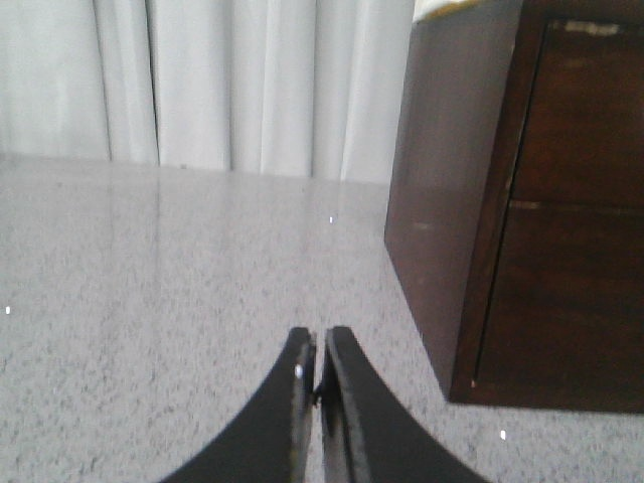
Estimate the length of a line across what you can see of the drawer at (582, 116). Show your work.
Real size ≈ 8.1 cm
Edges: (577, 204), (589, 22)
Size in pixels = √((589 - 577)² + (204 - 22)²) = 182 px
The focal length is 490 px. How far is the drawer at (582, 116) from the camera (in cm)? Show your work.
Distance from the camera = focal length · real size / size in pixels = 490 · 8.1 / 182 = 21.8 cm
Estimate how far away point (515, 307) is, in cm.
25.5
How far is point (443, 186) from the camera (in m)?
0.310
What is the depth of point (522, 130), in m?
0.229
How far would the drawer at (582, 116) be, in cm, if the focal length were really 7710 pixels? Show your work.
Distance from the camera = focal length · real size / size in pixels = 7710 · 8.1 / 182 = 343.1 cm
